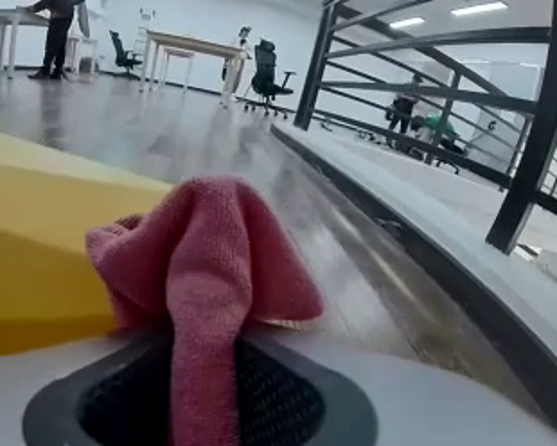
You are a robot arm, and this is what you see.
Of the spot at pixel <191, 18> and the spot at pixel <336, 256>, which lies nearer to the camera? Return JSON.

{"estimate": "spot at pixel <336, 256>"}

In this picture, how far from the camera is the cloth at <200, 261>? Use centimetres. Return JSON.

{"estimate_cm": 8.6}

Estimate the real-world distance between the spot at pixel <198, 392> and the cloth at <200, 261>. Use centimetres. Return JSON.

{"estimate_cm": 4.3}

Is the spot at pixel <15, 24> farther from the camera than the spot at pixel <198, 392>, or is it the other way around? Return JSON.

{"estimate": "spot at pixel <15, 24>"}

